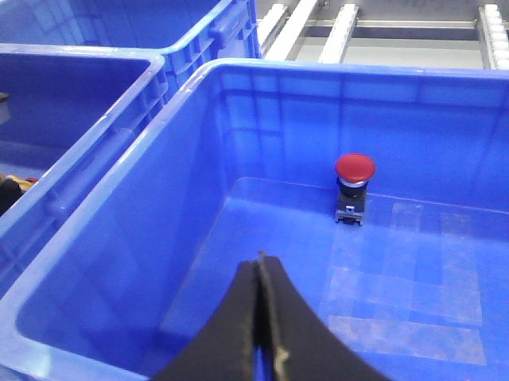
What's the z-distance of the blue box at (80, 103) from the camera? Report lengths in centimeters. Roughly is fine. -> 48 centimeters.
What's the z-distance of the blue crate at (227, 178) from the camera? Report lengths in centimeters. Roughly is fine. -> 45 centimeters.
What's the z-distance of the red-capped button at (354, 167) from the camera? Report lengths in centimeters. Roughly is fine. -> 37 centimeters.
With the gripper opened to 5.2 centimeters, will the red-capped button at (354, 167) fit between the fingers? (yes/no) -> Yes.
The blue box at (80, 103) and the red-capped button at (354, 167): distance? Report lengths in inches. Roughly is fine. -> Somewhere around 13 inches.
